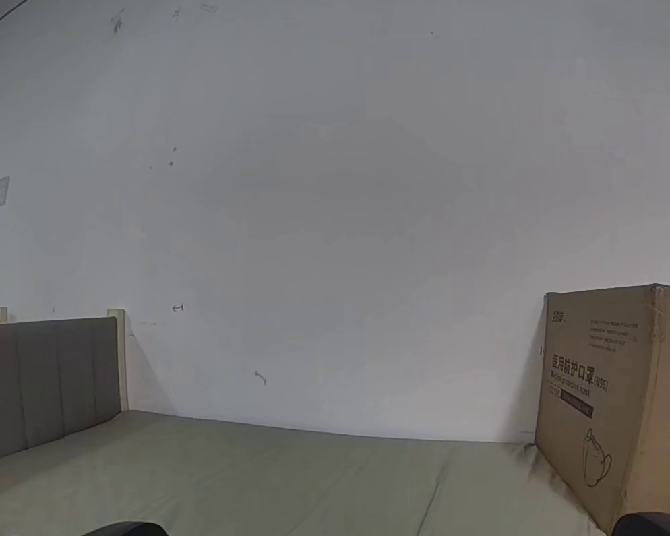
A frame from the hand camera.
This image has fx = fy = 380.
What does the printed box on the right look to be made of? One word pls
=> Cardboard
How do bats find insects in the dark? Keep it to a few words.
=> By echolocation, using sound echoes
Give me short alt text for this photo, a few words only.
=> Carton on a green-covered bed by a bare wall
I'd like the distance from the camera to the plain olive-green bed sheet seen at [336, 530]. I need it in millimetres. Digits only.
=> 581
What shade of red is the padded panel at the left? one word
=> Grey
